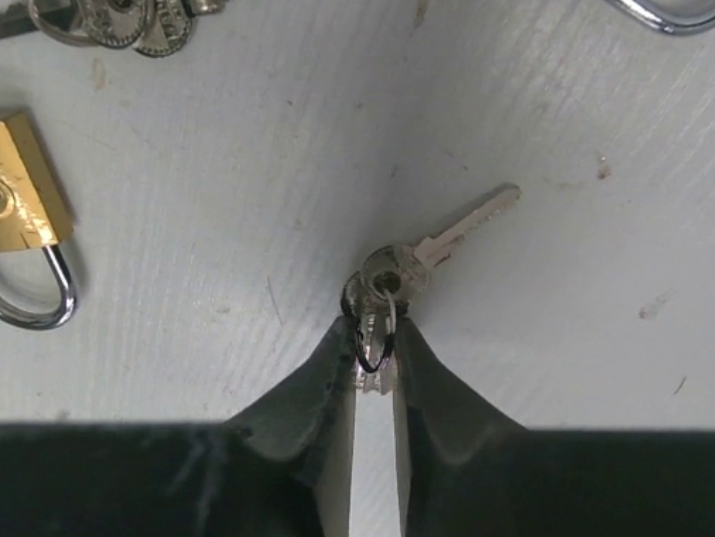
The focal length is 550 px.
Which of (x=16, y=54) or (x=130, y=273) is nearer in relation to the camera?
(x=16, y=54)

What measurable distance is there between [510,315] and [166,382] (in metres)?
0.104

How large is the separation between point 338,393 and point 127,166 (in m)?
0.080

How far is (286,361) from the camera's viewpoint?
0.528 feet

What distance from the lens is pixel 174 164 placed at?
0.433 ft

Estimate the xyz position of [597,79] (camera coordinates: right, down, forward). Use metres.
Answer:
(0.050, -0.039, 0.112)

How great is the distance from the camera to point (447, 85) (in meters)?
0.116

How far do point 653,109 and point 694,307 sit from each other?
0.056 meters

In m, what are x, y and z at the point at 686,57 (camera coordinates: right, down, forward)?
(0.067, -0.043, 0.108)

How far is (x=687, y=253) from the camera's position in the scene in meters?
0.131

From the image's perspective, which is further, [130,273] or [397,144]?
[130,273]

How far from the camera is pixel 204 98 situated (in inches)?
4.83

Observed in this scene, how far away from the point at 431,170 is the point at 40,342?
0.415 ft

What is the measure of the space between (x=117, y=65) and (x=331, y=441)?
3.81 inches

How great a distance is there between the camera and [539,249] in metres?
0.134

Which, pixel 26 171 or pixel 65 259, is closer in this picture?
pixel 26 171

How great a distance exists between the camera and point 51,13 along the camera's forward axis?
114 mm

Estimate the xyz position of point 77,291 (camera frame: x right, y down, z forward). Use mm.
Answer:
(-77, 6, 154)

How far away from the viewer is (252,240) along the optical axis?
14.1 cm

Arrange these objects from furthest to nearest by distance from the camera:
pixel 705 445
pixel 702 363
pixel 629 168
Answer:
pixel 702 363, pixel 629 168, pixel 705 445

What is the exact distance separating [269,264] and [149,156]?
0.039m

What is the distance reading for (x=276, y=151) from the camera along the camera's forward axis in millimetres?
128

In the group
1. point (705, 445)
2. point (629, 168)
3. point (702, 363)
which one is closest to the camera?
point (705, 445)
